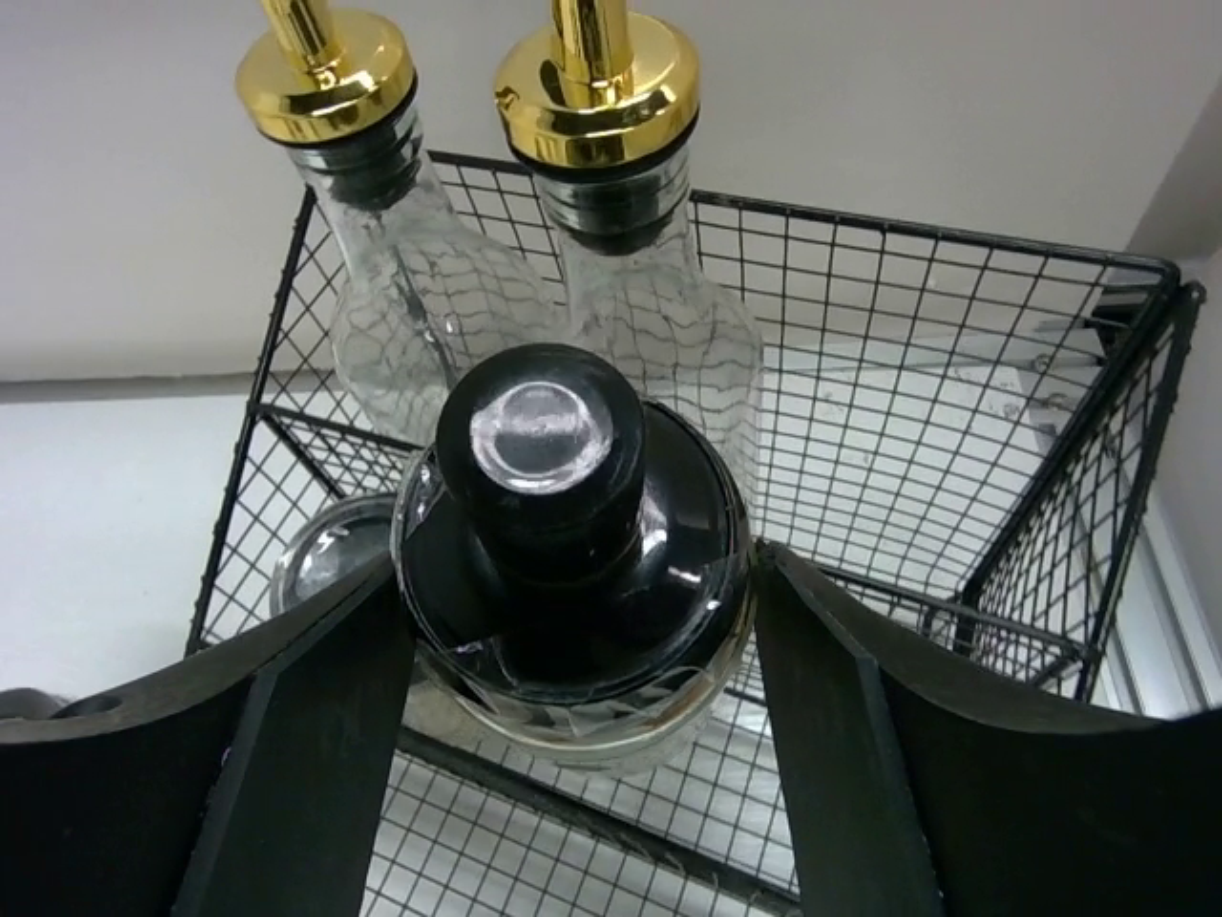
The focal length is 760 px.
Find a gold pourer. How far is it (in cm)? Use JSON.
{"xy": [596, 90], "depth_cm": 12.0}
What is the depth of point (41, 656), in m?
0.429
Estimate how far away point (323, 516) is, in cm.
24.4
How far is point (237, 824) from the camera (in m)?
0.053
